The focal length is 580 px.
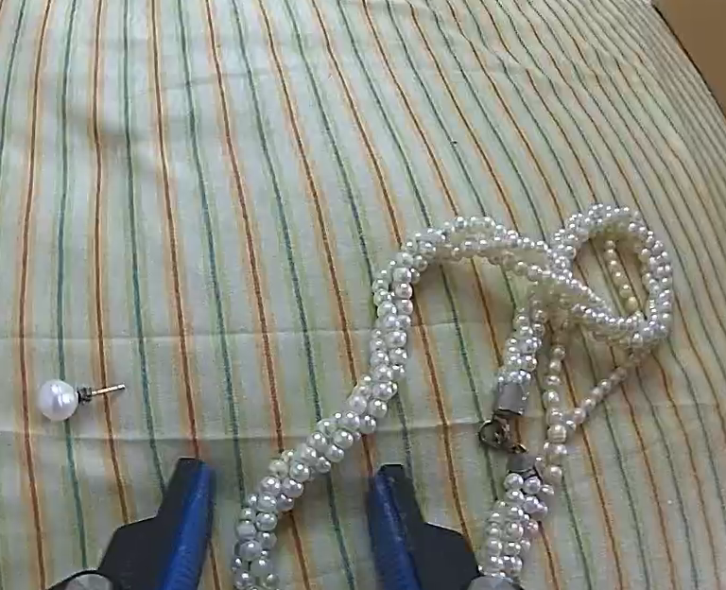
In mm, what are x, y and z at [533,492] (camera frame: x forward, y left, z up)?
(124, -40, -44)

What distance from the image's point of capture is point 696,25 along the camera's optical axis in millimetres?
240

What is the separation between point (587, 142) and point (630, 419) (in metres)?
0.098

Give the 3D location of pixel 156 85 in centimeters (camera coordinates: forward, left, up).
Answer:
(15.5, 5.8, 6.2)

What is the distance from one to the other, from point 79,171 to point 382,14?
0.122 metres

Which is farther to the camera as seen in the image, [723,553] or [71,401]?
[723,553]

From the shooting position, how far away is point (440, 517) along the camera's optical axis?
0.118 metres

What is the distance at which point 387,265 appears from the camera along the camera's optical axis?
0.144 metres

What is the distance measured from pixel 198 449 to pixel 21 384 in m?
0.041

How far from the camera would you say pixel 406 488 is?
10.5cm

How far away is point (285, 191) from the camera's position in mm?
147

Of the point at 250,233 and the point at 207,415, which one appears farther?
the point at 250,233

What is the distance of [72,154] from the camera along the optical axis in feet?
0.451

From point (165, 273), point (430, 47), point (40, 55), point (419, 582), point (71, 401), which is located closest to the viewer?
point (419, 582)

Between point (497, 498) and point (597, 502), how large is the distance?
2.8cm

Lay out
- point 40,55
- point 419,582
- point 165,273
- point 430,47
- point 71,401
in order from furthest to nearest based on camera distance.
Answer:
point 430,47 > point 40,55 > point 165,273 > point 71,401 > point 419,582

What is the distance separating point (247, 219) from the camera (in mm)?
141

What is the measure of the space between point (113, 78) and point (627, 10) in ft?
0.824

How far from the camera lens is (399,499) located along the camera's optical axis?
101 millimetres

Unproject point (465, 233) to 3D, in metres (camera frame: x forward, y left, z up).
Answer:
(0.141, -0.025, 0.015)

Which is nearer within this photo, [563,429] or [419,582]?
[419,582]

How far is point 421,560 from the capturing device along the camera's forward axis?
0.084m

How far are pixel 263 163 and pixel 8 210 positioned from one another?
0.068m
